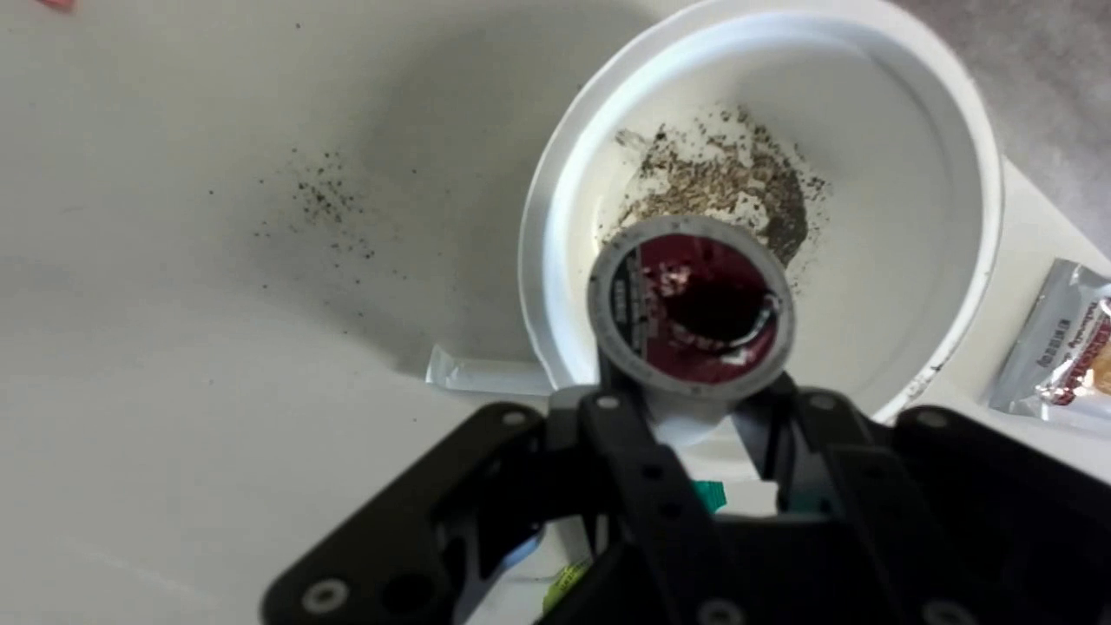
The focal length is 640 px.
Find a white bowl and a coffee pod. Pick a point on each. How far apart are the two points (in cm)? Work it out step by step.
White bowl: pixel (885, 218), depth ~ 23.0 cm
Coffee pod: pixel (691, 356), depth ~ 14.1 cm
Offset in the image plane ~ 9.9 cm
Depth offset = 23.0 - 14.1 = 8.9 cm
Distance = sqrt(offset in the image plane**2 + depth offset**2) = sqrt(9.9**2 + 8.9**2) = 13.3 cm
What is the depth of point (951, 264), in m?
0.212
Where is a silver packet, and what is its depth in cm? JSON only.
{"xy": [1063, 347], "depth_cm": 27.4}
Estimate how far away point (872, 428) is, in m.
0.126
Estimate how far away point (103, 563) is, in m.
0.257
